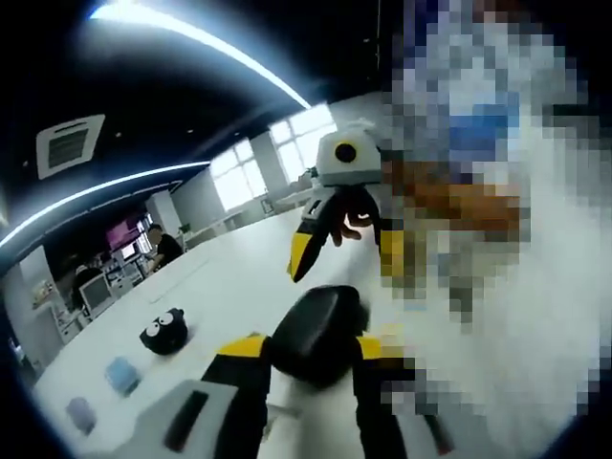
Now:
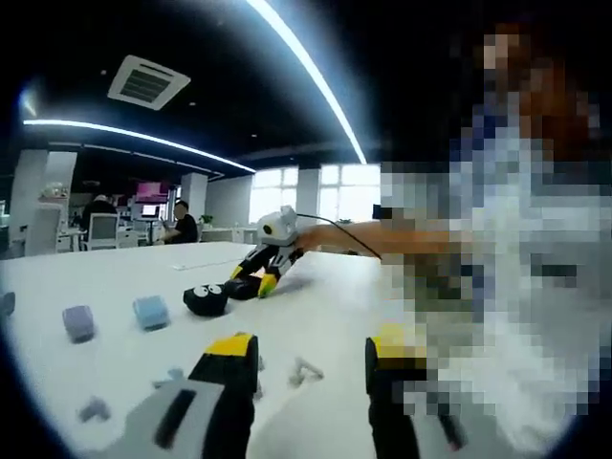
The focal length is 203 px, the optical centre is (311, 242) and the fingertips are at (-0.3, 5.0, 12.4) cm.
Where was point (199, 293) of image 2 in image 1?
[151, 332]
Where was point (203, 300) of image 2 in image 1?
[157, 338]
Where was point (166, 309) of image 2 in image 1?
[131, 366]
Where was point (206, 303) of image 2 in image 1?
[161, 340]
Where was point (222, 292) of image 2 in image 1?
[174, 319]
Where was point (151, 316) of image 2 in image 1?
[123, 380]
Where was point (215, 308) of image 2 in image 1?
[175, 339]
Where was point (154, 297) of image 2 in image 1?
[116, 361]
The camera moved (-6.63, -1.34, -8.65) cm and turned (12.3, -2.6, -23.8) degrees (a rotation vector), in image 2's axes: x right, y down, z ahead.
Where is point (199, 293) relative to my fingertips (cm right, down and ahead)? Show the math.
Match in image 1: (151, 332)
Lens distortion: too large to triangulate
Depth by eye ≈ 25.1 cm
Right of the camera ≈ -15.9 cm
Down from the camera ≈ 7.2 cm
From the fingertips = (right, down, depth) − fingertips = (-15.9, 7.2, 25.1) − (-0.3, 5.0, 12.4) = (-15.6, 2.2, 12.7) cm
Between the fingers? no
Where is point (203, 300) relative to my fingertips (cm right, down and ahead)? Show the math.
Match in image 1: (157, 338)
Lens distortion: too large to triangulate
Depth by eye ≈ 24.8 cm
Right of the camera ≈ -15.2 cm
Down from the camera ≈ 8.2 cm
From the fingertips = (right, down, depth) − fingertips = (-15.2, 8.2, 24.8) − (-0.3, 5.0, 12.4) = (-14.9, 3.2, 12.4) cm
Between the fingers? no
